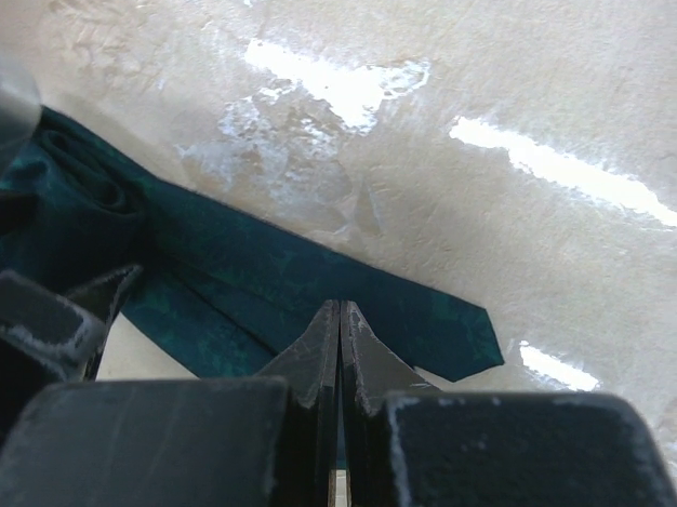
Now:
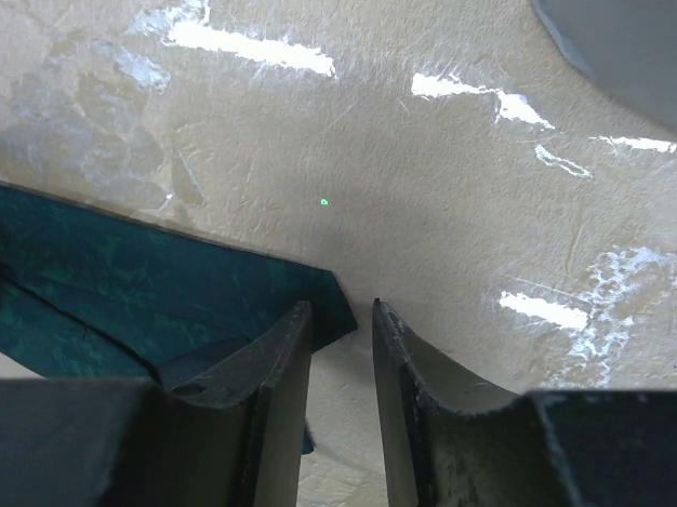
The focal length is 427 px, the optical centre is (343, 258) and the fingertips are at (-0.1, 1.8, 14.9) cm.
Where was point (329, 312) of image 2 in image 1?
[479, 346]
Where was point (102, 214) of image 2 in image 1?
[277, 229]
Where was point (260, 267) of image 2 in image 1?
[423, 297]
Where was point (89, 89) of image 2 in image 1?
[296, 120]
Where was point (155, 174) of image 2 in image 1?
[339, 202]
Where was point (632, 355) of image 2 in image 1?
out of view
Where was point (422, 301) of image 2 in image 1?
[568, 351]
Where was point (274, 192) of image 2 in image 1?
[450, 236]
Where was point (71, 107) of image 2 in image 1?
[275, 133]
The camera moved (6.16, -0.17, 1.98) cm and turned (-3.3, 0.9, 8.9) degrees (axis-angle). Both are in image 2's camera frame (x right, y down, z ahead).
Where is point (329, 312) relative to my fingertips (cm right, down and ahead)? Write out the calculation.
Match in image 1: (479, 346)
Lens distortion: small
Without the rotation = (479, 346) rotated by (3.3, -0.9, -8.9) degrees = (480, 299)
Parallax in x = 480 - 329 = 151 px
Pixels from centre = 480 - 343 = 137 px
Depth = (focal length * move right - pixels from centre * move ahead) / parallax = (427 * 6.16 - 137 * 1.98) / 151 = (2630.32 - 271.26) / 151 = 2359.06 / 151 = 15.6 cm
Right of the camera = (x - centre x) * depth / focal length = (329 - 343) * 15.6 / 427 = -0.5 cm
Down from the camera = (y - centre y) * depth / focal length = (312 - 258) * 15.6 / 427 = 2.0 cm
Offset = (right, down, depth) - fingertips = (-0.5, 2.0, 15.6) - (-0.1, 1.8, 14.9) = (-0.4, 0.2, 0.7) cm
Would closing now pinch that exact spot? yes
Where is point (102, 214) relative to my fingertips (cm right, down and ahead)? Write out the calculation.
Match in image 1: (277, 229)
Lens distortion: small
Without the rotation = (277, 229) rotated by (3.3, -0.9, -8.9) degrees = (264, 215)
Parallax in x = 264 - 102 = 162 px
Pixels from centre = 264 - 343 = -79 px
Depth = (focal length * move right - pixels from centre * move ahead) / parallax = (427 * 6.16 - (-79) * 1.98) / 162 = (2630.32 - (-156.42)) / 162 = 2786.74 / 162 = 17.2 cm
Right of the camera: about -9.9 cm
Down from the camera: about -1.8 cm
Offset = (right, down, depth) - fingertips = (-9.9, -1.8, 17.2) - (-0.1, 1.8, 14.9) = (-9.8, -3.6, 2.3) cm
Would closing now pinch that exact spot? no
